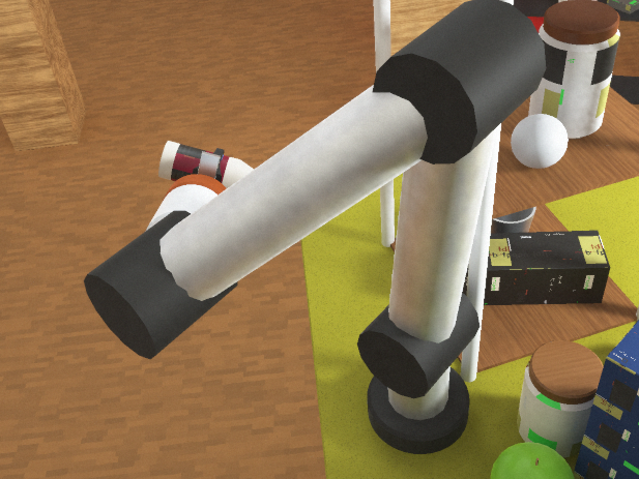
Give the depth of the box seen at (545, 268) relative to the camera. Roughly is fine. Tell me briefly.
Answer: Looks like 38 inches.
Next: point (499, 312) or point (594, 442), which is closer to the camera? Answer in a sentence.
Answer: That would be point (594, 442).
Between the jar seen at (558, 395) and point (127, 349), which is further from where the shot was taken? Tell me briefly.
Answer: Probably point (127, 349).
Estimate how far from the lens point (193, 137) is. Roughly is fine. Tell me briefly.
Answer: About 102 inches.
